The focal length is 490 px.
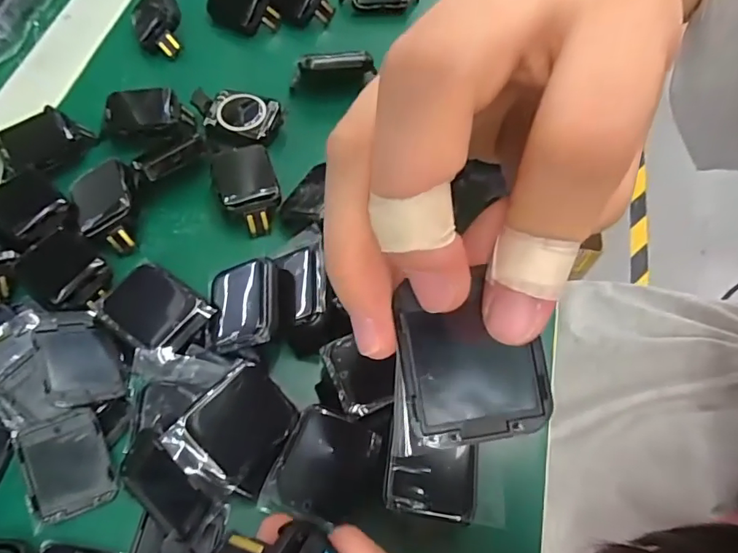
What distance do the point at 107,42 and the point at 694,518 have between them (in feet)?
1.514

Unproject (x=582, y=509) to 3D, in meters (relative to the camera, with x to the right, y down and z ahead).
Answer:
(0.149, 0.165, 0.350)

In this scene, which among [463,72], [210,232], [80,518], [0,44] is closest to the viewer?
[463,72]

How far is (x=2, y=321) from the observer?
0.204 meters

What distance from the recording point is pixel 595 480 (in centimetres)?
35.4

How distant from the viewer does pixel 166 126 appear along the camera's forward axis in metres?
0.268

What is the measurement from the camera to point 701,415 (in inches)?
12.77

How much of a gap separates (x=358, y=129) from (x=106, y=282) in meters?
0.171

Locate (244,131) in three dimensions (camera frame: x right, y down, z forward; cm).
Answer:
(-7.2, -8.1, 28.0)

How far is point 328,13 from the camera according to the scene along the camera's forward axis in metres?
0.339

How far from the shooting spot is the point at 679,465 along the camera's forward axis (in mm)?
320

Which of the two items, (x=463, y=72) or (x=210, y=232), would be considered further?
(x=210, y=232)

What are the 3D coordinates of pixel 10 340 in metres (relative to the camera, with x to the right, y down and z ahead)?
(-0.155, 0.027, 0.198)

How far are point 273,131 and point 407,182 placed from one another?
213 mm

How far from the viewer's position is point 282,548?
10.9cm

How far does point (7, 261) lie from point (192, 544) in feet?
0.515

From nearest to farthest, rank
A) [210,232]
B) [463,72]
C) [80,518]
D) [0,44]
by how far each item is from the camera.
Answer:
[463,72]
[80,518]
[210,232]
[0,44]

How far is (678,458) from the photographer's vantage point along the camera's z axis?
321 mm

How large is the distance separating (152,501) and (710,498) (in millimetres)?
310

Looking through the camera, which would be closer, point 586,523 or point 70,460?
point 70,460

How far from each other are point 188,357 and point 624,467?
304 millimetres

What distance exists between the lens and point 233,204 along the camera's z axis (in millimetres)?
245

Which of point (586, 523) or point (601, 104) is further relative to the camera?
point (586, 523)
